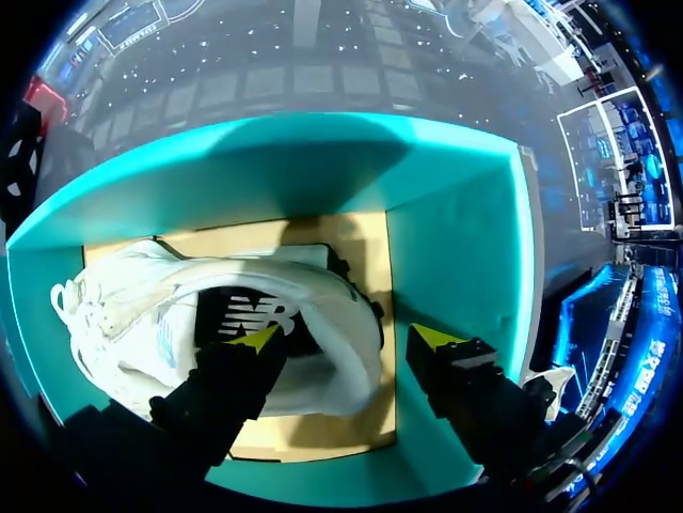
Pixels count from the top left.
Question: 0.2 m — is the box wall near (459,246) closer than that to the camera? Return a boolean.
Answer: True

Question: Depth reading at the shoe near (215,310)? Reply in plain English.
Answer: The depth is 0.12 m.

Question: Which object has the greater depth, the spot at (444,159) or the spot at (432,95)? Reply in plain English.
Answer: Looks like the spot at (432,95).

